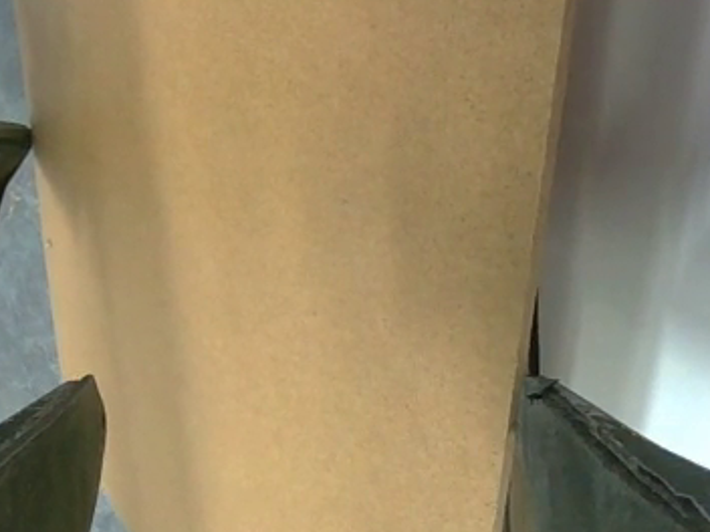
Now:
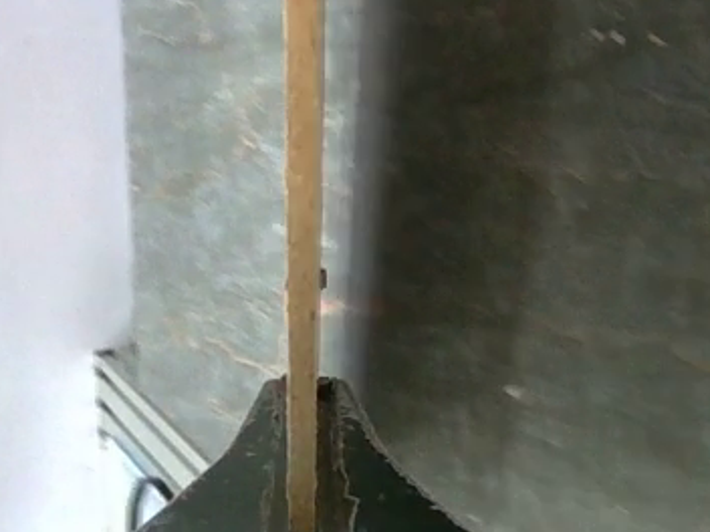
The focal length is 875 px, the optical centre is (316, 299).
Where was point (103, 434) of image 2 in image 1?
out of view
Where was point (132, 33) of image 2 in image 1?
out of view
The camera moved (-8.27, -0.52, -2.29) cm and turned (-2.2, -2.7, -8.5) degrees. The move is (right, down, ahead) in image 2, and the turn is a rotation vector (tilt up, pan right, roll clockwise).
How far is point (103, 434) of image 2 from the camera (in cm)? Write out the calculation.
Match in image 1: out of view, so can't triangulate
Depth ≈ 76.0 cm
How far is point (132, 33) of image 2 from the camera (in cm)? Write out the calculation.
Match in image 1: out of view, so can't triangulate
Depth ≈ 56.1 cm
